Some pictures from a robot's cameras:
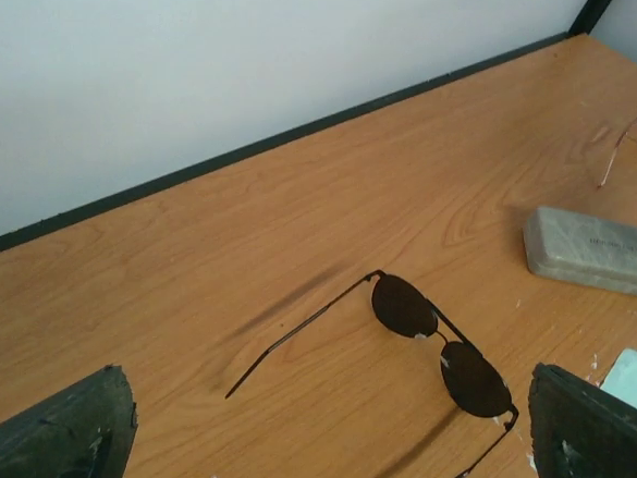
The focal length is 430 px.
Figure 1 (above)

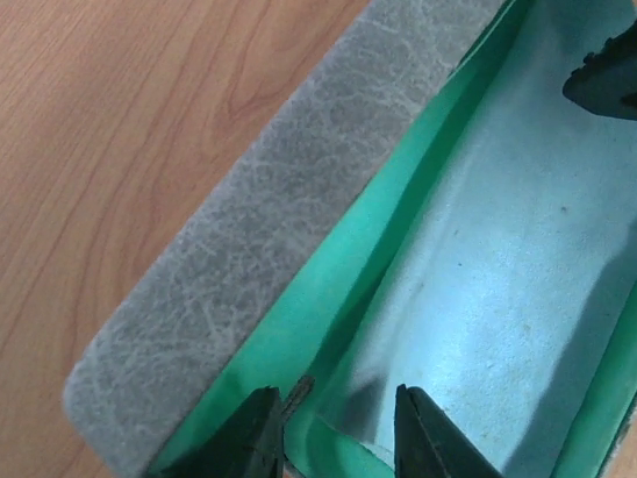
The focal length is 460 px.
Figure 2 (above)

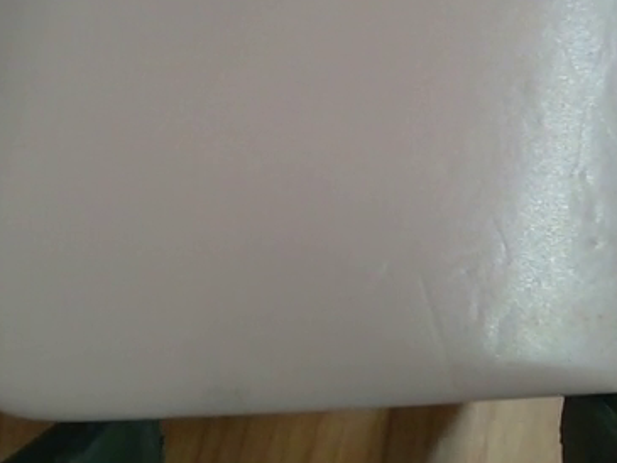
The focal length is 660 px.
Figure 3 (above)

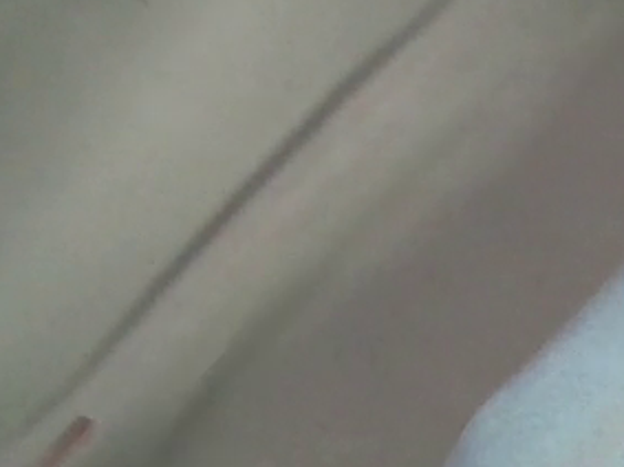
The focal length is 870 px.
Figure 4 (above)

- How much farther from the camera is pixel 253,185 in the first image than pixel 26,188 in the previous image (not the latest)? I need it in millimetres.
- 373 millimetres
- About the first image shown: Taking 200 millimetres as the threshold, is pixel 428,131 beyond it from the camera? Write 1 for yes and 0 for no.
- 1
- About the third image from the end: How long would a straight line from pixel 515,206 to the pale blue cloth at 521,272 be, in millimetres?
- 19 millimetres
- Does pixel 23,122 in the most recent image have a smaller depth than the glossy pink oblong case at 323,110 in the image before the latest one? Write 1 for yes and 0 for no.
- 0
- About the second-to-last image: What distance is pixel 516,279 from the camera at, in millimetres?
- 76 millimetres
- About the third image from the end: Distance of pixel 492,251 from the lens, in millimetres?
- 126 millimetres
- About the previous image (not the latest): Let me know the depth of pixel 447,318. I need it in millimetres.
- 75 millimetres
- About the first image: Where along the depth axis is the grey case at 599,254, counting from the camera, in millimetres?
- 402 millimetres
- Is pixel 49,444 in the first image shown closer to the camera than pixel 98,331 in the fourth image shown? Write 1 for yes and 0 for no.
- 1
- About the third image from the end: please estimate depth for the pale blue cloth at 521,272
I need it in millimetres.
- 124 millimetres
